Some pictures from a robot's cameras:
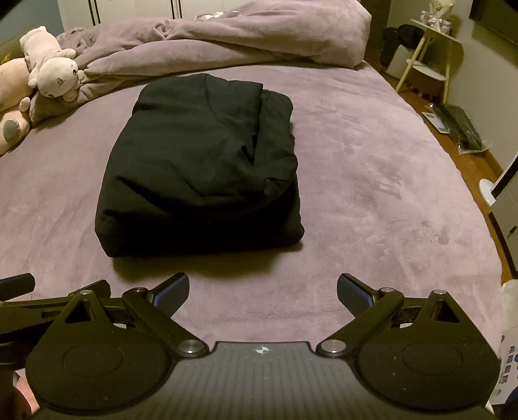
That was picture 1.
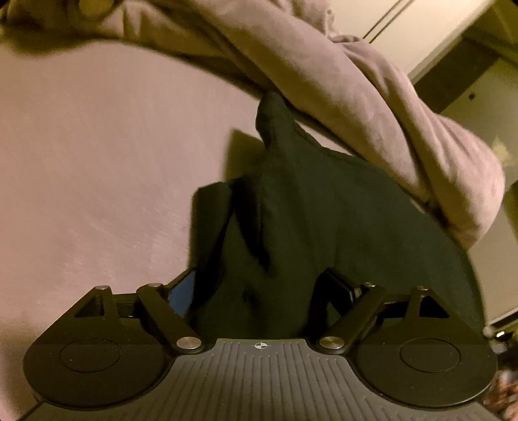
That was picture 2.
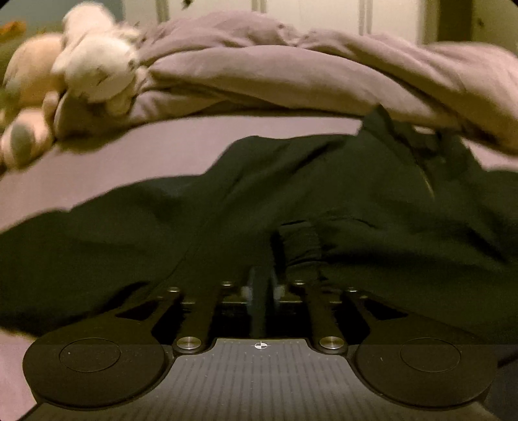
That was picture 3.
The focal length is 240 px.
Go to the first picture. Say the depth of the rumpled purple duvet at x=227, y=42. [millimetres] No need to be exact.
About 593 millimeters
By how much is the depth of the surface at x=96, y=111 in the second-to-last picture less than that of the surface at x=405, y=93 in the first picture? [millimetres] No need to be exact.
1431 millimeters
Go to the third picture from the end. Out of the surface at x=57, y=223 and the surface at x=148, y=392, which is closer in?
The surface at x=148, y=392
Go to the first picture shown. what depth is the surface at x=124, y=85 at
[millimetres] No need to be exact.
About 644 millimeters
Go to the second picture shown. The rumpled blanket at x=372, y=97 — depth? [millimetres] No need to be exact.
About 340 millimeters
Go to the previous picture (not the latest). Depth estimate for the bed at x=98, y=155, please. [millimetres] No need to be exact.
About 158 millimeters
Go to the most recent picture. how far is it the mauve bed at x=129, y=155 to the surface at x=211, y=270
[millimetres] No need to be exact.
About 309 millimeters
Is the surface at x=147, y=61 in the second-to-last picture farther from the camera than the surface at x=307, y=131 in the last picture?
No
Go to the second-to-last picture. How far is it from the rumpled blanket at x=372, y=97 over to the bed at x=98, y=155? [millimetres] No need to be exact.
About 397 millimeters
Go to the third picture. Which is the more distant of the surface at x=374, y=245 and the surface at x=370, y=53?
The surface at x=370, y=53
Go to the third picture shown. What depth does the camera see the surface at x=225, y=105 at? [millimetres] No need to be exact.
About 438 millimeters
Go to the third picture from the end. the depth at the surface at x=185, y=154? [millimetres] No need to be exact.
About 221 millimeters
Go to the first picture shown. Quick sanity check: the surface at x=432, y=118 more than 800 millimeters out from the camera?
Yes
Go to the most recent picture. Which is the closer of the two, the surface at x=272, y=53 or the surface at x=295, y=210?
The surface at x=295, y=210
